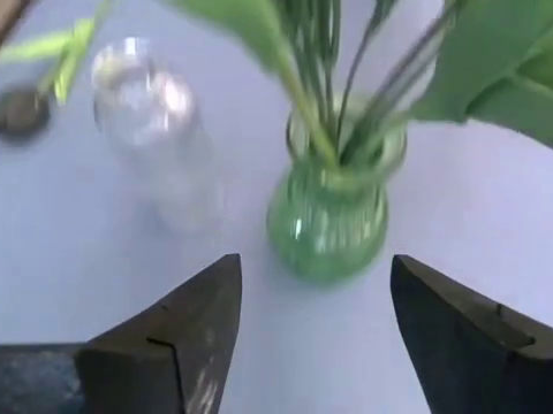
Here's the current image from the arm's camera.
Prompt: Tell me the distance from the camera to point 228,159.
Response: about 30.9 cm

Prompt: Find the depth of the green vase seen at 335,221.
Response: about 18.3 cm

Prompt: Need to know the nearer one: point 360,298 or point 442,156.
Response: point 360,298

